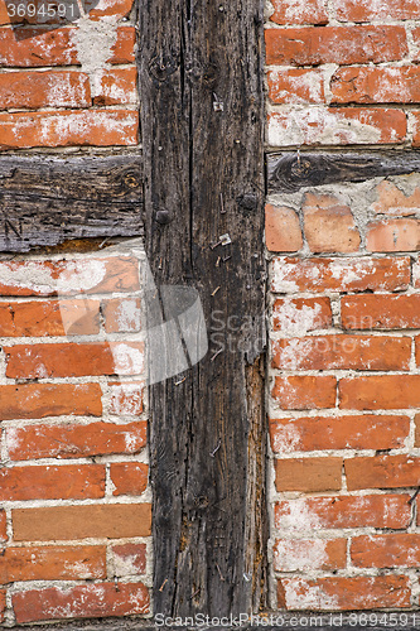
Q1. What's your best estimate of how long the red brick at [75, 441] is?
A1. 0.245 meters

Q2. Give me the depth of the red brick at [75, 441].
A2. 1.180 meters

